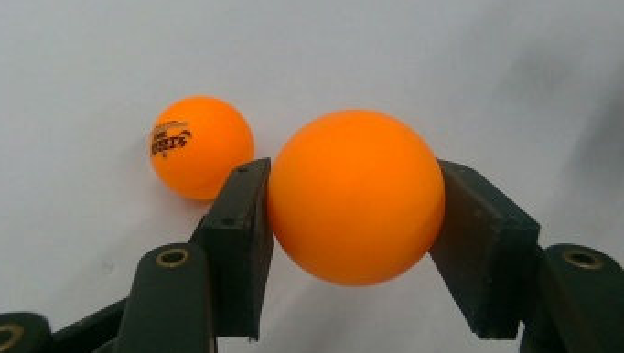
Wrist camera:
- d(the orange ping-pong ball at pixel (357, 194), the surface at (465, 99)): 16.4cm
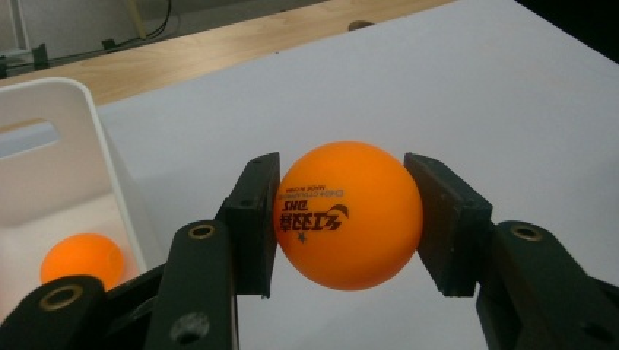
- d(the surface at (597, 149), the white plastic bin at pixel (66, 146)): 46.9cm
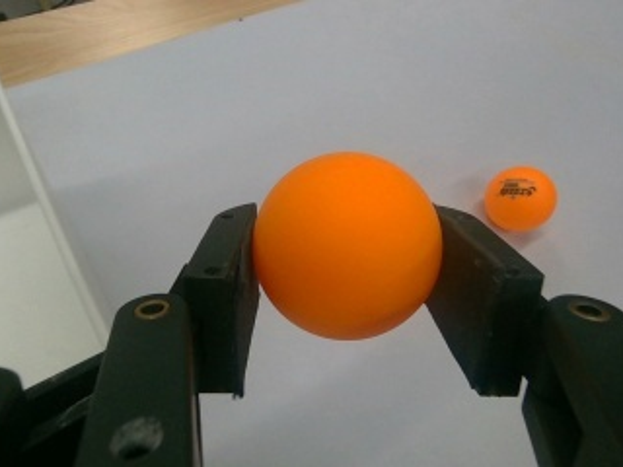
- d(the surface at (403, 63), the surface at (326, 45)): 6.5cm
